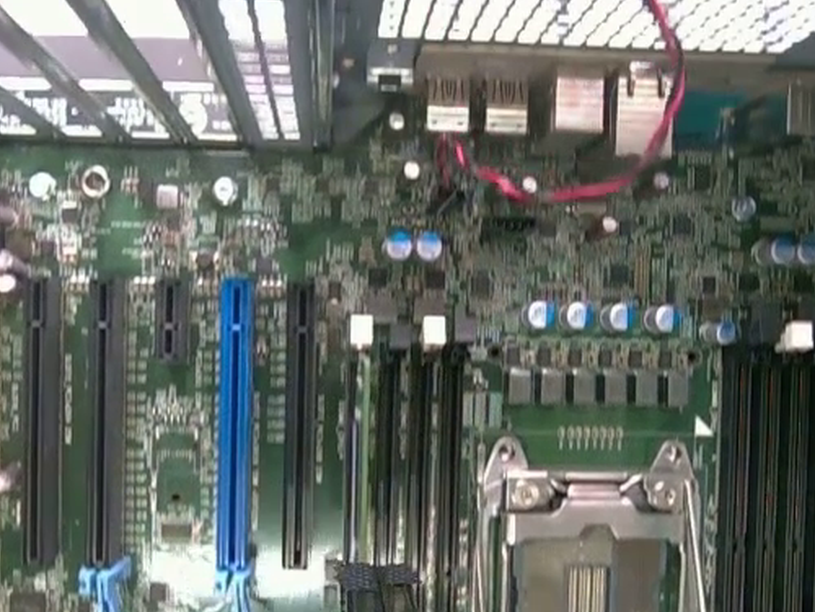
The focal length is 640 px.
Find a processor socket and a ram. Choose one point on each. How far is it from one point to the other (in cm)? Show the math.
Processor socket: pixel (590, 572), depth ≈ 21.1 cm
Ram: pixel (351, 434), depth ≈ 21.0 cm
Gap in the image plane ≈ 9.2 cm
Depth gap = 21.1 - 21.0 = 0.1 cm
Straight-line distance = √(gap in the image plane² + depth gap²) = √(9.2² + 0.1²) = 9.2 cm
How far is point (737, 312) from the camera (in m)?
0.215
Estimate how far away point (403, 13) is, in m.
0.159
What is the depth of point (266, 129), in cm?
18.8
